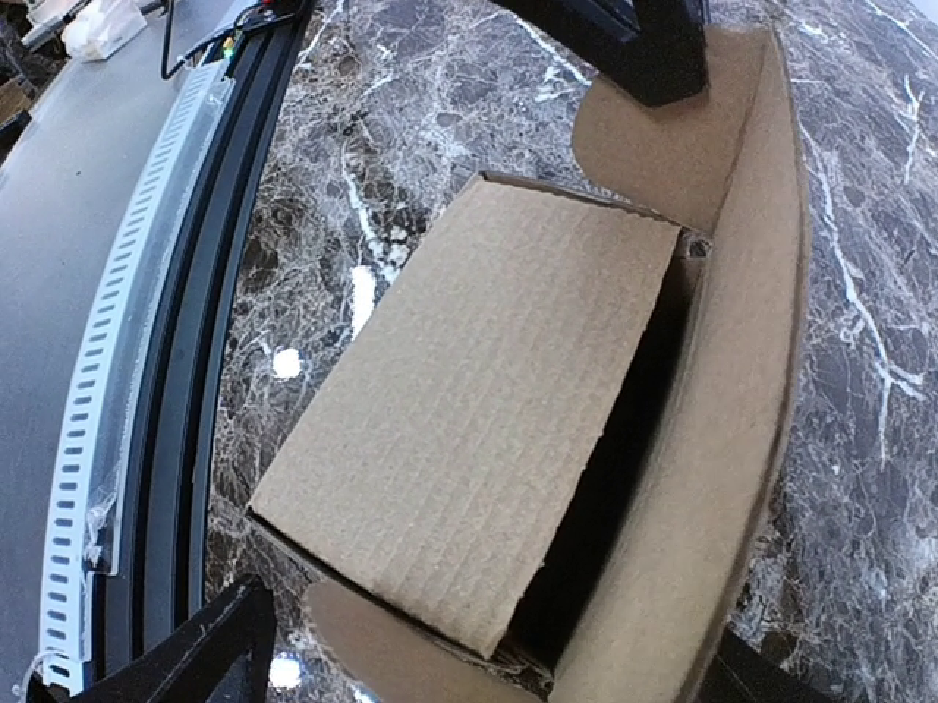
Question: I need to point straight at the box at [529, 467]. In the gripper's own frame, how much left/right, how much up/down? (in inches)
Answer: You'd move 0.5in right and 1.2in up.

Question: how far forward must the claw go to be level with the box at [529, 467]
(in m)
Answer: 0.008m more.

